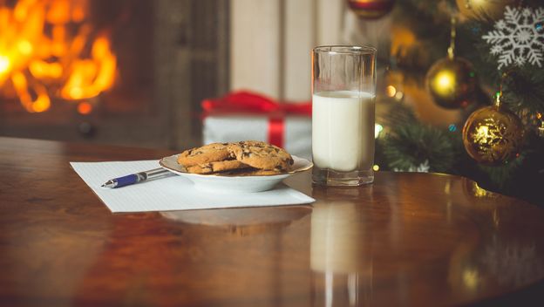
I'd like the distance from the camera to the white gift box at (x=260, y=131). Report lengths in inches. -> About 79.4 in from the camera.
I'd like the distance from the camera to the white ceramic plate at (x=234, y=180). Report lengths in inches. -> About 47.3 in from the camera.
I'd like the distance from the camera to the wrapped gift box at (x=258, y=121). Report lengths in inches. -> About 79.4 in from the camera.
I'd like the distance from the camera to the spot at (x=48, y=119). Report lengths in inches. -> About 99.7 in from the camera.
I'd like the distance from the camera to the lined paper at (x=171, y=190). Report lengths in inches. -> About 48.3 in from the camera.
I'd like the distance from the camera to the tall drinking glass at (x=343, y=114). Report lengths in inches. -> About 49.7 in from the camera.
